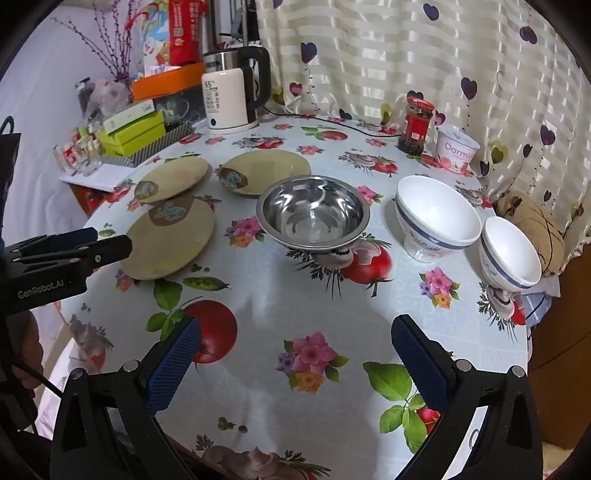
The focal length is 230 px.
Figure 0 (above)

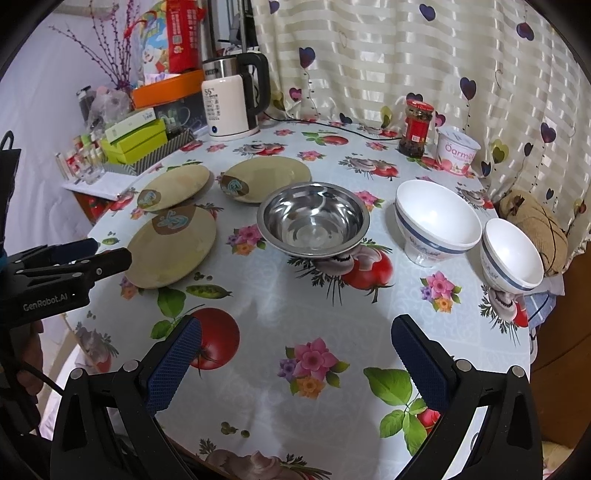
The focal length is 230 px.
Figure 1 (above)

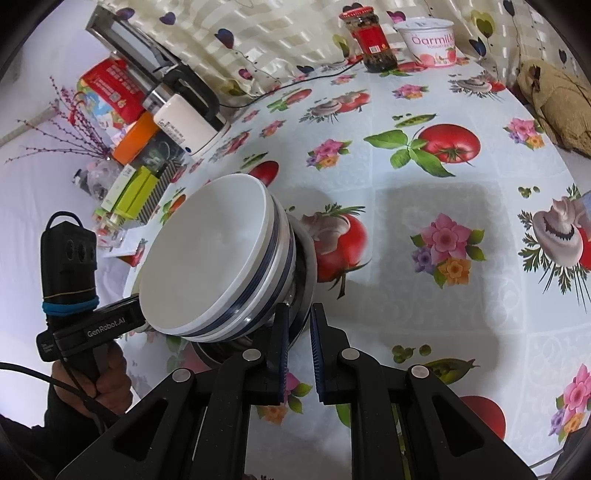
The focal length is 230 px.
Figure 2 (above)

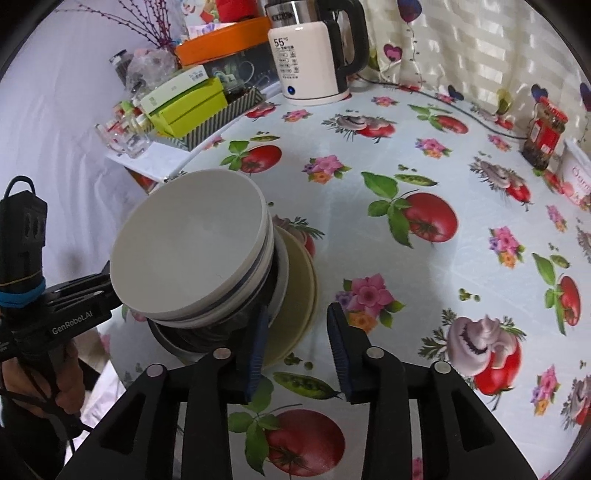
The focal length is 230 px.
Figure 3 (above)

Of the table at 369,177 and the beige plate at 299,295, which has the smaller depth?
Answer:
beige plate
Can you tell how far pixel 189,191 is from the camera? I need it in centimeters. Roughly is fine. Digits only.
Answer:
15
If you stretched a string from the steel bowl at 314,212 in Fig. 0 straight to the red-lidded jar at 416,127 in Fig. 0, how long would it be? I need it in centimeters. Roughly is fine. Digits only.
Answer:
34
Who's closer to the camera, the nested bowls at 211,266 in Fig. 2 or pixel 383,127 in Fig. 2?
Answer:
nested bowls at 211,266 in Fig. 2
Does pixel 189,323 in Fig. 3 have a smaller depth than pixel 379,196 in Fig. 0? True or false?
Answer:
True.
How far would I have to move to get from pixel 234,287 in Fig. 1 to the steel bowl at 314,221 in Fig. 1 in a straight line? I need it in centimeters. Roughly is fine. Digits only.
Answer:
14
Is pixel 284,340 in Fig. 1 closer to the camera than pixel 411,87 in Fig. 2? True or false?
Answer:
True.
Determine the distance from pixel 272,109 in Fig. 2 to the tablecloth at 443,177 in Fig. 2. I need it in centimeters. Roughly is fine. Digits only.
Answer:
41
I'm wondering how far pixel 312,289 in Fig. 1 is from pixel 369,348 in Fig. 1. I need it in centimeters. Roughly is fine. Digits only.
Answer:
9
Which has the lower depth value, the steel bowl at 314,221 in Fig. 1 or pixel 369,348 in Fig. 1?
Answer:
pixel 369,348 in Fig. 1
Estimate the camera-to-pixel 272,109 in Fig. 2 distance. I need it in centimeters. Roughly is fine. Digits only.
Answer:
43
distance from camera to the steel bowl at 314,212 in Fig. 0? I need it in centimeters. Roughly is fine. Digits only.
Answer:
30
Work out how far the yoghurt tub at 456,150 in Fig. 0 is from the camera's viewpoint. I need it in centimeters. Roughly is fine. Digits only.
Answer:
37
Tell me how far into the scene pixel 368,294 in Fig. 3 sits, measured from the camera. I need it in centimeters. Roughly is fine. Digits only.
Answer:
19
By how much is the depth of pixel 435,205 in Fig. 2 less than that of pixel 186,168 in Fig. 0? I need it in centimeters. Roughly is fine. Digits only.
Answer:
23
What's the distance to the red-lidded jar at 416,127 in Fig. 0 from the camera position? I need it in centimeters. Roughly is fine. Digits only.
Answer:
40
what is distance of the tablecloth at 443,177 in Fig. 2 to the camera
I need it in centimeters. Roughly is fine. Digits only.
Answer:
16
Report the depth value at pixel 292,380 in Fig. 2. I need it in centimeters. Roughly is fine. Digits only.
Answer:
15
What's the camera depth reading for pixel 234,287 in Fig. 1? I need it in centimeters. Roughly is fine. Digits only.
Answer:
24
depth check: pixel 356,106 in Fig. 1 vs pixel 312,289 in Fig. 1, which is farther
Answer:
pixel 356,106 in Fig. 1
